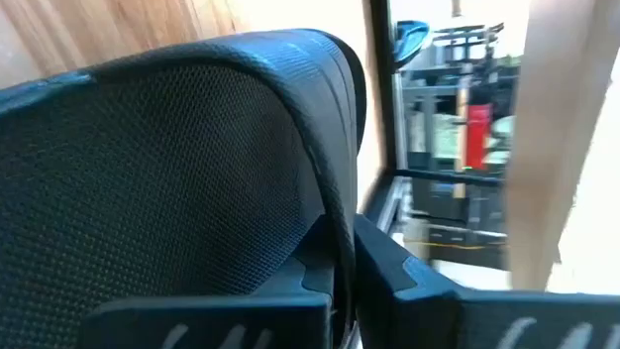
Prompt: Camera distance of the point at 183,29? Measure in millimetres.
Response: About 125 millimetres.

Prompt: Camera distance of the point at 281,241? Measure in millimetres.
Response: About 132 millimetres.

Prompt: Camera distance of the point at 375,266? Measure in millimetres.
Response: About 69 millimetres.

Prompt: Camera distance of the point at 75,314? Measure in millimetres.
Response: About 89 millimetres.

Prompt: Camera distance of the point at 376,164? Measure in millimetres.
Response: About 359 millimetres.

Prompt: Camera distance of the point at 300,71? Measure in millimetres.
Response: About 83 millimetres.

